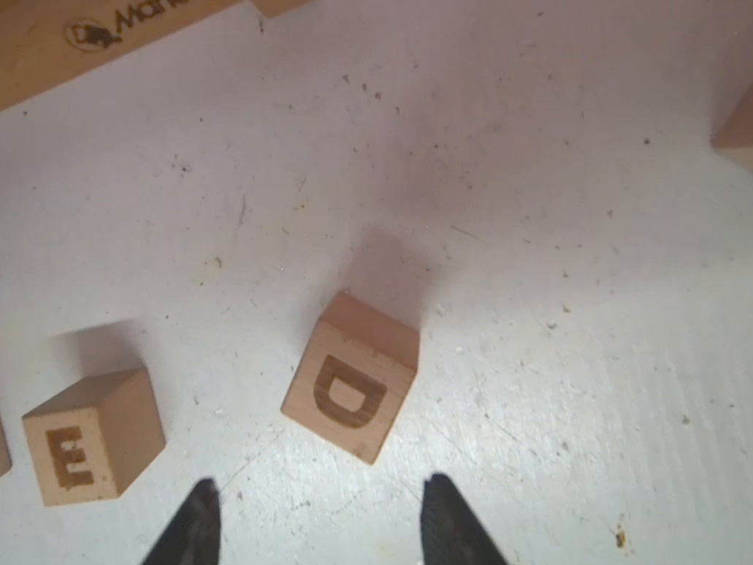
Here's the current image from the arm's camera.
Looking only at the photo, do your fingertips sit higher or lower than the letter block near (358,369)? Lower.
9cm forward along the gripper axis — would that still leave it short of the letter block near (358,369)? No.
